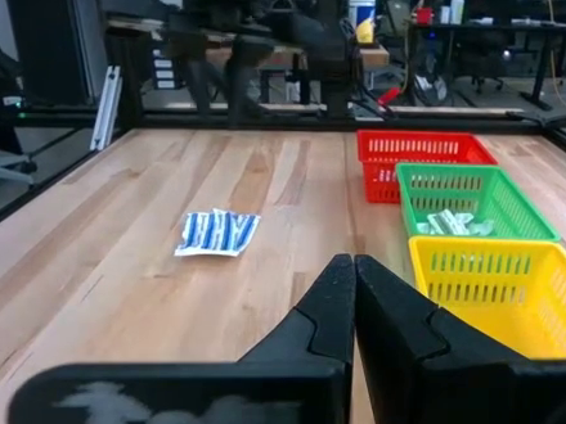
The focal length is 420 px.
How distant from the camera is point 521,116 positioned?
73.3cm

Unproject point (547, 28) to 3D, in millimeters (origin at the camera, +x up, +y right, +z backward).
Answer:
(1614, 2324, -3446)

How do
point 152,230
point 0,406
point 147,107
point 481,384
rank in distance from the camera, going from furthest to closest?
point 147,107, point 152,230, point 0,406, point 481,384

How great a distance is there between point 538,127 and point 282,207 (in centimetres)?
50.8

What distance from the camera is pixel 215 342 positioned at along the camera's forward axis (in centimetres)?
30.2

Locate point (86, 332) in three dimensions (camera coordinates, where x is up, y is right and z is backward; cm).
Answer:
(-8.7, -14.1, -31.7)

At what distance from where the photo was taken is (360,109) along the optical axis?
77.1cm

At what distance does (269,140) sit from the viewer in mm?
699

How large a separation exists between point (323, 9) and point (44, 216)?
46.5 centimetres

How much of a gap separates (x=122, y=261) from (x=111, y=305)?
63 mm

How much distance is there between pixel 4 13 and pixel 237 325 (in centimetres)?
409.3

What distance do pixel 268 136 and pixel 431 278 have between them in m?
0.461

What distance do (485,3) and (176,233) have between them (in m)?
3.831

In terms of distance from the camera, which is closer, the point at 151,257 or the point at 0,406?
the point at 0,406

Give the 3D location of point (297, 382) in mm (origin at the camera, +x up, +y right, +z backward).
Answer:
(-14, 1, -35)

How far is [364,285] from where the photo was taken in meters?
0.088

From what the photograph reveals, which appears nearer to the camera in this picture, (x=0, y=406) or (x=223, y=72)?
(x=0, y=406)

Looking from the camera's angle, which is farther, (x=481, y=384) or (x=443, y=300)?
(x=443, y=300)

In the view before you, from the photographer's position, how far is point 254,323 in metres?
0.317

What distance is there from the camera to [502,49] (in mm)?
3536

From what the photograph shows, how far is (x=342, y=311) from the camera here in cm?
7.4

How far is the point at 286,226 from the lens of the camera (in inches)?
17.40

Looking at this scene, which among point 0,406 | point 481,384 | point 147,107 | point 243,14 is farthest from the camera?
point 147,107
